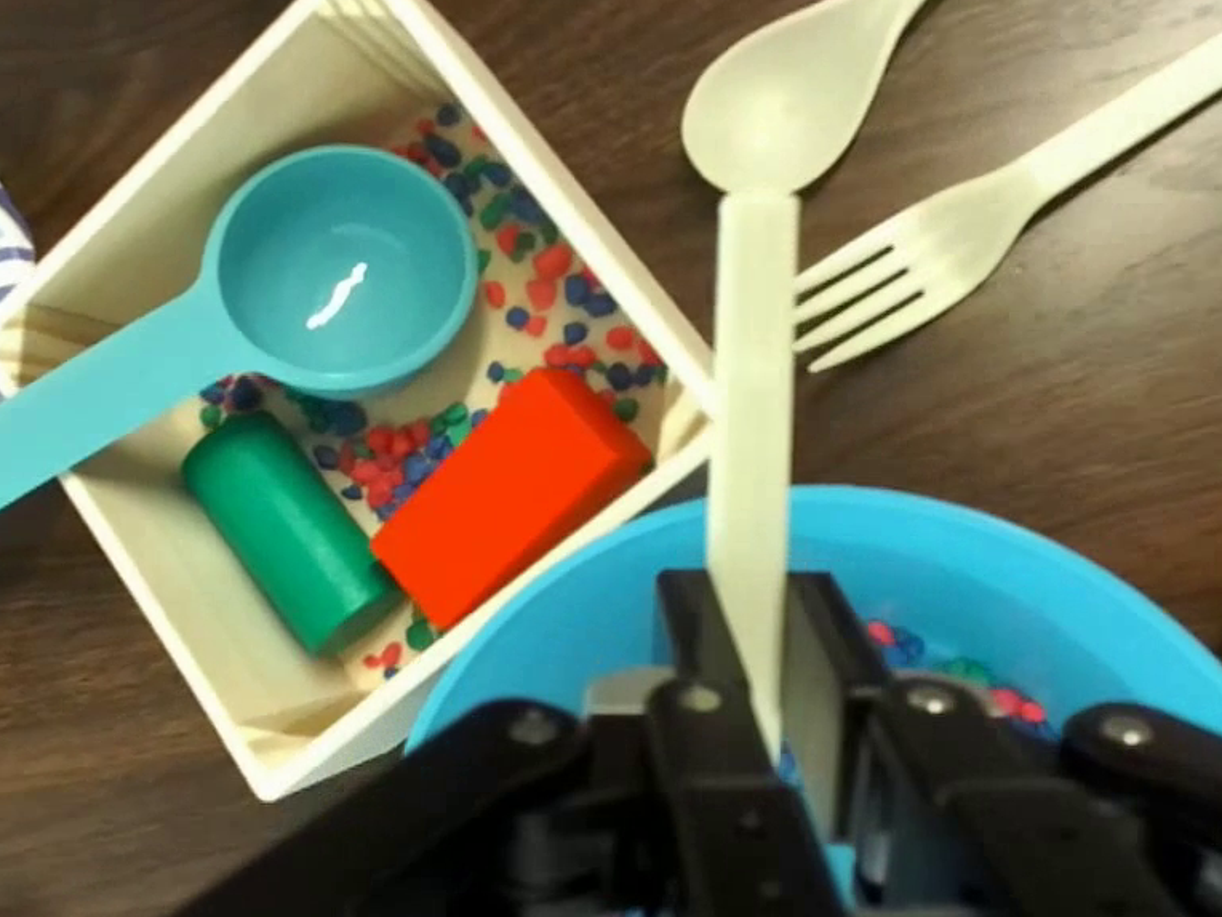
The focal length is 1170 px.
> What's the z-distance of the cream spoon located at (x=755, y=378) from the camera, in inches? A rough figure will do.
Approximately 6 in.
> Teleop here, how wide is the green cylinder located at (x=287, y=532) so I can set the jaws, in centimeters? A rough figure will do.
My estimate is 3 cm.
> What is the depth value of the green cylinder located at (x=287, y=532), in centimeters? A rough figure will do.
About 29 cm.
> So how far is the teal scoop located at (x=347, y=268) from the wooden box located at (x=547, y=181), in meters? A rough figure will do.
Somewhere around 0.07 m.
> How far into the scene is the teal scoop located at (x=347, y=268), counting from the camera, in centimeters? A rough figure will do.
I'd say 28 cm.
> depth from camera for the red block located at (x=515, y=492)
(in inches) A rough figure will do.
Around 10 in.
